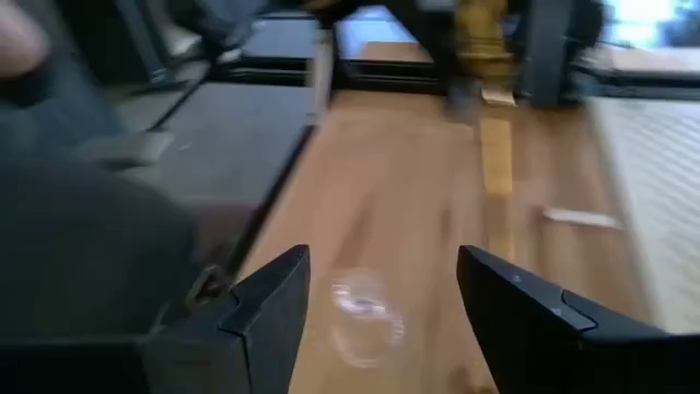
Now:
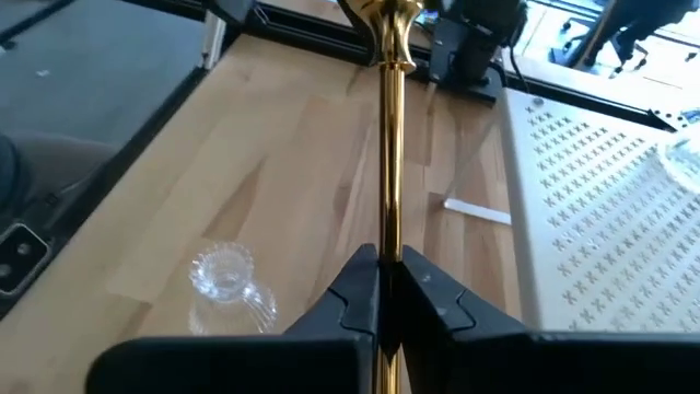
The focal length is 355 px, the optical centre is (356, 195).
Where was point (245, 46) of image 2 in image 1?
[345, 99]
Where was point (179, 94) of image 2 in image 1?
[298, 150]
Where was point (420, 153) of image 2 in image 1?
[516, 170]
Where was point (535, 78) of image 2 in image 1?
[639, 70]
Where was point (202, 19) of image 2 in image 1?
[302, 84]
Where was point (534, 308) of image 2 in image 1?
[651, 305]
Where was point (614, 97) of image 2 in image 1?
out of view
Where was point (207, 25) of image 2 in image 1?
[307, 89]
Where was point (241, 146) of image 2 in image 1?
[353, 186]
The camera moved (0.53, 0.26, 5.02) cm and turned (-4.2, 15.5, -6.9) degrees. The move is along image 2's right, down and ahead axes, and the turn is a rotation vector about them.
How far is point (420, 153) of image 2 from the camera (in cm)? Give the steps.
Match in image 1: (516, 170)
Lens distortion: small
Corrected for the turn = (516, 170) rotated by (4.2, -15.5, 6.9) degrees = (415, 159)
Parallax in y = 159 - 153 = 6 px, too small to triangulate
Depth by eye ≈ 46.0 cm
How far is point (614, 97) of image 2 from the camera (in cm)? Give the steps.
Match in image 1: out of view, so can't triangulate
Depth by eye ≈ 61.8 cm
